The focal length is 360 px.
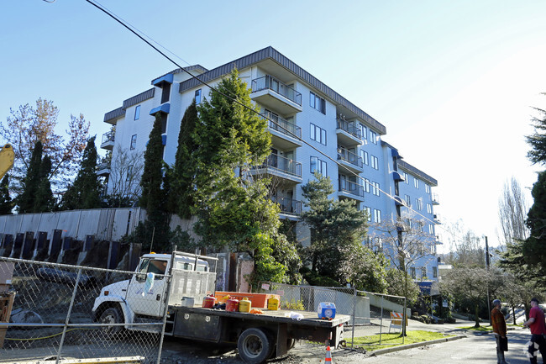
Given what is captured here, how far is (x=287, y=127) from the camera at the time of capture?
29.0 meters

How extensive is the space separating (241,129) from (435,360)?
13457mm

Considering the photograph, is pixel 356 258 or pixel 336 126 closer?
pixel 356 258

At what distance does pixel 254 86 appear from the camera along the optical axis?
1069 inches

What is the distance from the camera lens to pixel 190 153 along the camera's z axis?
857 inches

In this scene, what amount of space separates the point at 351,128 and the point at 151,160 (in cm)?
2192

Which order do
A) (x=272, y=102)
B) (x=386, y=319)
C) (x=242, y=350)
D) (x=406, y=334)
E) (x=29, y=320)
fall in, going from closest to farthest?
(x=242, y=350)
(x=29, y=320)
(x=406, y=334)
(x=386, y=319)
(x=272, y=102)

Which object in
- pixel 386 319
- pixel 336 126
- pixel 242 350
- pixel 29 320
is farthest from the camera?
pixel 336 126

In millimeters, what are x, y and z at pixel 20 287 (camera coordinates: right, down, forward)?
(-10806, 4495, 15383)

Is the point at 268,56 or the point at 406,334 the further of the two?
the point at 268,56

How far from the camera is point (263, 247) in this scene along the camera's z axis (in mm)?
16438

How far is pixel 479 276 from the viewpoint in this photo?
2838 cm

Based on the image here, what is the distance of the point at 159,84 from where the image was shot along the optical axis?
32375mm

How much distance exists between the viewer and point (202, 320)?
9.19 metres

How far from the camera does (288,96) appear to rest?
97.2 ft

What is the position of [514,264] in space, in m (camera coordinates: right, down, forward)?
(17.71, 6.04, 26.36)

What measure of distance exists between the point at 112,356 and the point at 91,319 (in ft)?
13.9

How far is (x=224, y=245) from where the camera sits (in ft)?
59.6

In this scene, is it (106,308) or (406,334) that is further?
(406,334)

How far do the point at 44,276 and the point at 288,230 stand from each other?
45.4 ft

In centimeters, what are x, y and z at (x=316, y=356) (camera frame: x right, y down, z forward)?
(120, 485, 998)

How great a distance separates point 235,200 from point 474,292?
22.2 metres

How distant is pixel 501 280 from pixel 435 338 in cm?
1618
